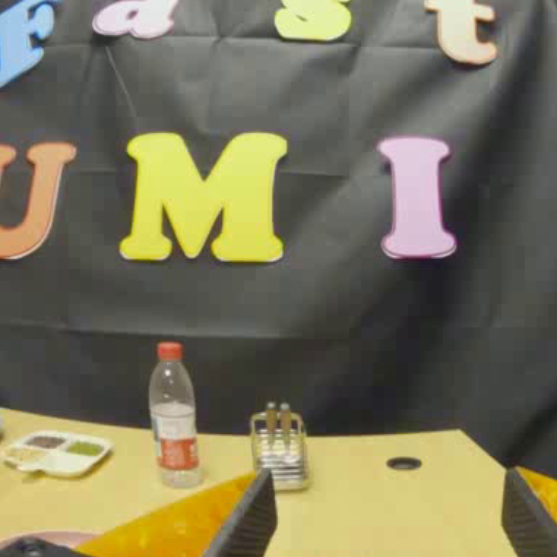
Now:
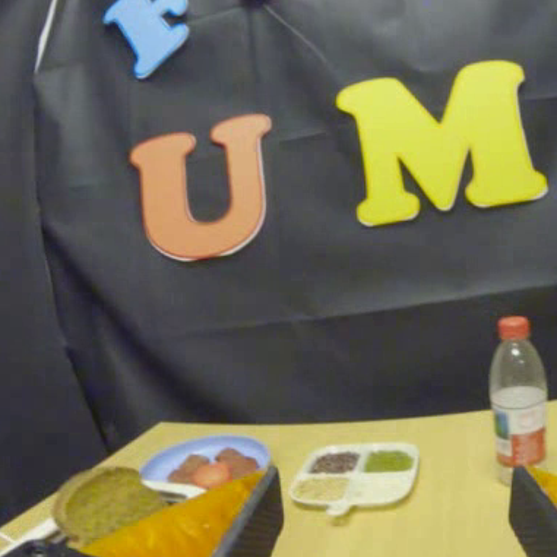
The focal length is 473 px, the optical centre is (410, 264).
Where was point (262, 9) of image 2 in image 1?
[103, 49]
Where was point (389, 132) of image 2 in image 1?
[161, 181]
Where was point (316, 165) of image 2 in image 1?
[99, 198]
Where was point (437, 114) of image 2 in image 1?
[204, 173]
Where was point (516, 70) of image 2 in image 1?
[282, 145]
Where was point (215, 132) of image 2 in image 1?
[31, 151]
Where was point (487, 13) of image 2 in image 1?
[278, 89]
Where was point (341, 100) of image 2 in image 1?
[131, 146]
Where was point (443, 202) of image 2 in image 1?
[191, 250]
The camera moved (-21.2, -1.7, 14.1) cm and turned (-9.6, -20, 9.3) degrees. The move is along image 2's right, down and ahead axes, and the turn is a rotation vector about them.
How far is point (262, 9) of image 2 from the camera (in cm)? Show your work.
Same point in image 1: (103, 49)
Lens distortion: too large to triangulate
Depth by eye ~ 88.0 cm
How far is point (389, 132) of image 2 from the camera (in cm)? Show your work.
Same point in image 1: (161, 181)
Lens distortion: too large to triangulate
Depth by eye ~ 88.8 cm
